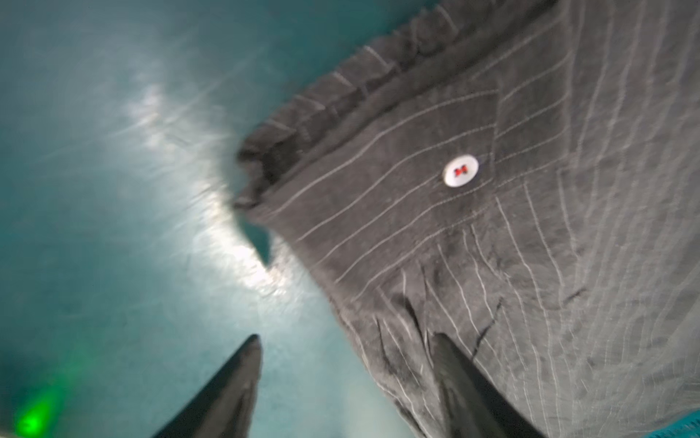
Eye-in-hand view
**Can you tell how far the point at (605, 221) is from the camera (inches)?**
5.2 inches.

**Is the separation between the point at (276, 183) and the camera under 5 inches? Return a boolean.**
True

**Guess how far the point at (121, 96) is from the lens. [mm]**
68 millimeters.

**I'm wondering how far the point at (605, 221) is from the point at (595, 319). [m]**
0.098 meters.

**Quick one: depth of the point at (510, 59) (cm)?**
8.0 centimeters.

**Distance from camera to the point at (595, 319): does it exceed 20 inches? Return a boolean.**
False

